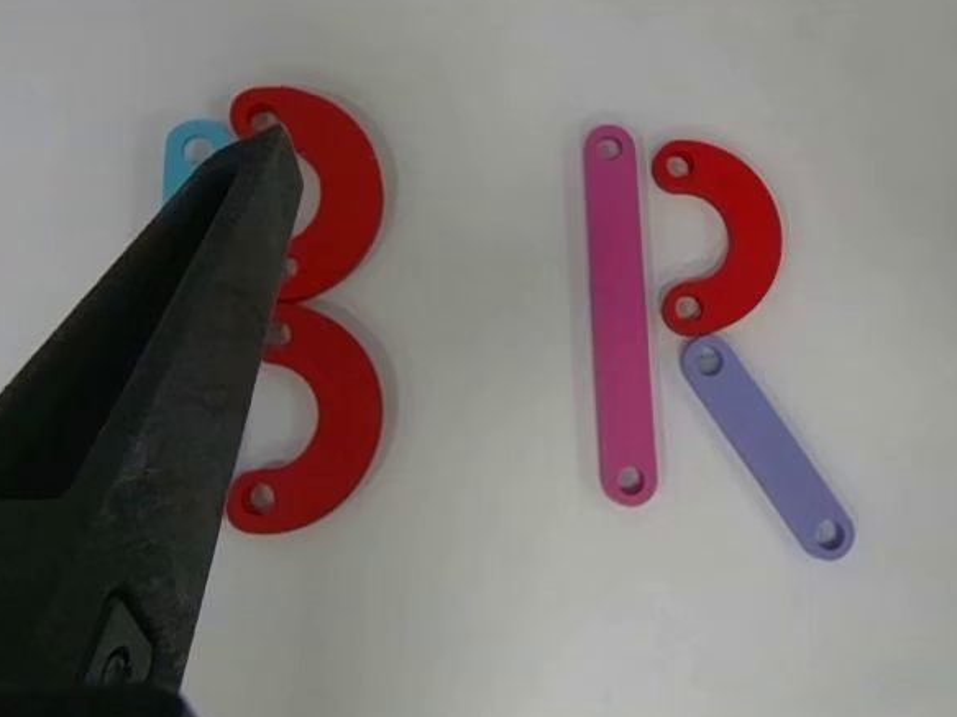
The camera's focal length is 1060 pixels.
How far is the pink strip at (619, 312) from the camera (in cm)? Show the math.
Physical size ~ 13.0 cm
Edges: (611, 125), (629, 505)
Size in pixels = sqrt((629 - 611)**2 + (505 - 125)**2) = 380 px
Distance = focal length * physical size / size in pixels = 1060 * 13.0 / 380 = 36.3 cm
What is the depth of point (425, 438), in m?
0.34
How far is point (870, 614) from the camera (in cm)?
35.8
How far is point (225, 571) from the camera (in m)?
0.33
